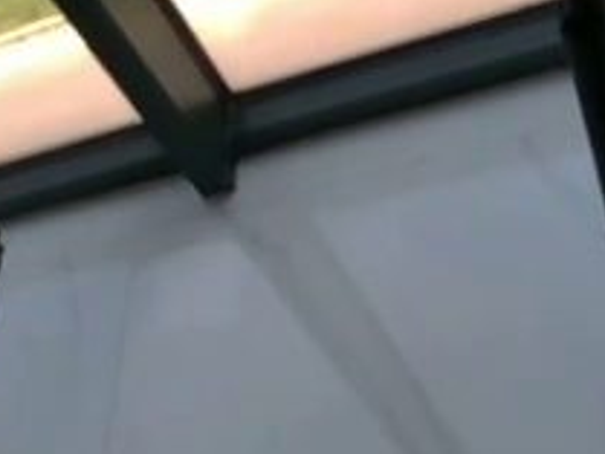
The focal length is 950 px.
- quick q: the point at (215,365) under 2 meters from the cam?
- Yes.
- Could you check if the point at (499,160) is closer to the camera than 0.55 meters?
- No.
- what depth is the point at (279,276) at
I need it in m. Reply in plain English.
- The distance between the lens and the point at (279,276) is 1.24 meters.
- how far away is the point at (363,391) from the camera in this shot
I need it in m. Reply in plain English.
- The point at (363,391) sits 1.12 meters from the camera.
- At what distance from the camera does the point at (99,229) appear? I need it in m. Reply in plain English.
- The estimated depth of the point at (99,229) from the camera is 1.38 meters.
